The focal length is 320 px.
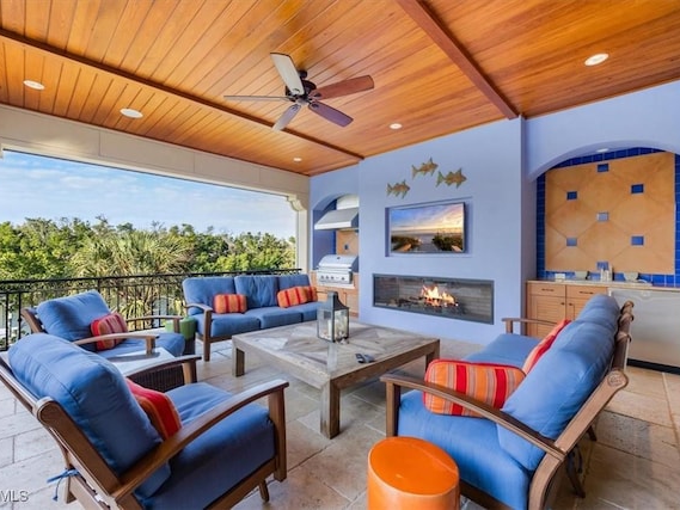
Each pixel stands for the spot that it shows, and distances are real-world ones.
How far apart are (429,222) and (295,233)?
10.8 ft

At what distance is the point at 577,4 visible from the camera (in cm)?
221

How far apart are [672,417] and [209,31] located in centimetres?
455

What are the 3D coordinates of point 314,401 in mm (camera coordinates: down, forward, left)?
(1220, 2626, 214)

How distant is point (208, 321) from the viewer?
3500mm

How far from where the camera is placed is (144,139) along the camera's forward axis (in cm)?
459

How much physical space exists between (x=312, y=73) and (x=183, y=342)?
2828 mm

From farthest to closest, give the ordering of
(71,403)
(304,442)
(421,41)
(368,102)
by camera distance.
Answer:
(368,102)
(421,41)
(304,442)
(71,403)

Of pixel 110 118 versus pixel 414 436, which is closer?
pixel 414 436

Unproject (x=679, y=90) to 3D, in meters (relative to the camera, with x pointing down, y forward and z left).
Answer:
(-1.60, 3.21, -3.28)

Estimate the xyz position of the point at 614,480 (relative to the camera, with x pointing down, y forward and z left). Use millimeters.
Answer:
(1241, 1808, -1505)

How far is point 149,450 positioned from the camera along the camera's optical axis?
1.04 metres

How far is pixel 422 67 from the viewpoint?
293 centimetres

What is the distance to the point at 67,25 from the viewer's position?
2.26 metres

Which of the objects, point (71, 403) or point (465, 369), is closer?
point (71, 403)

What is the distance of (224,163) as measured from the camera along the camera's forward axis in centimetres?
553

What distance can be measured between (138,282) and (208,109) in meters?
3.13

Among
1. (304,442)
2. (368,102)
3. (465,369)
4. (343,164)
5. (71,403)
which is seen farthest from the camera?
(343,164)

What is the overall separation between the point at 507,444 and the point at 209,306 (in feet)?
11.6

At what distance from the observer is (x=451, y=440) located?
1.46 m

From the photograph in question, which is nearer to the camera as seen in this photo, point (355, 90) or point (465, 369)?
point (465, 369)

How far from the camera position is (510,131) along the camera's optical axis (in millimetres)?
4085

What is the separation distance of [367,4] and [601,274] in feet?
13.4
